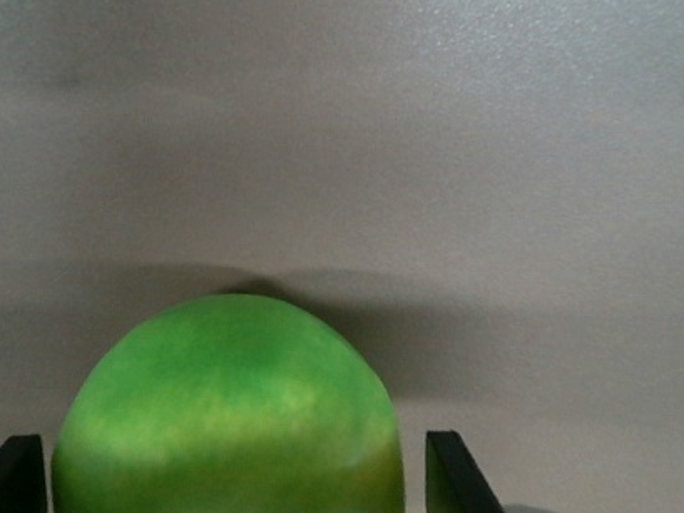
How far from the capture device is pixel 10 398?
0.188 m

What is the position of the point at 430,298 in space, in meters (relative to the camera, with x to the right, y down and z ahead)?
(0.024, 0.011, 0.180)

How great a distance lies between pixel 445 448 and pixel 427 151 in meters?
0.071

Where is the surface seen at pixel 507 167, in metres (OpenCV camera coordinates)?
(0.042, -0.023, 0.167)

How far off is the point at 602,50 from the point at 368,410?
0.101 m

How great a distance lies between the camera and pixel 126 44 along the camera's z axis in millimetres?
151

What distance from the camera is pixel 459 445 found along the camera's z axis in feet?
0.476

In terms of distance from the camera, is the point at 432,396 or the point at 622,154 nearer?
the point at 622,154

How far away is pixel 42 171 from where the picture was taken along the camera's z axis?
0.533 ft

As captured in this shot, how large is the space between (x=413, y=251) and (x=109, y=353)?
8.1cm

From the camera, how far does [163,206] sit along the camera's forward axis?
6.59 inches

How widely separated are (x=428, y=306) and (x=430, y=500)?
0.167 ft

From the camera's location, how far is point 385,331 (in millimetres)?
184

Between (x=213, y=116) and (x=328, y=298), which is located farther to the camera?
(x=328, y=298)

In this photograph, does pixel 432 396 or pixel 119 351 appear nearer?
pixel 119 351

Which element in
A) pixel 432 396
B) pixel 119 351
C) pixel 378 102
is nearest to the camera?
pixel 119 351

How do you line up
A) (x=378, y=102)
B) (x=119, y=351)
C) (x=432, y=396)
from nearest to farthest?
1. (x=119, y=351)
2. (x=378, y=102)
3. (x=432, y=396)

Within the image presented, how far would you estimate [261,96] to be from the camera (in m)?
0.158

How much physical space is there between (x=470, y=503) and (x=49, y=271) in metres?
0.122

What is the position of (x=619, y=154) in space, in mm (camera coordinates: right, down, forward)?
(69, -26, 167)

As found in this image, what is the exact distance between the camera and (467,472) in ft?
0.438

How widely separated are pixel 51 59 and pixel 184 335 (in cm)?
7.8

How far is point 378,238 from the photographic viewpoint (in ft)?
0.568
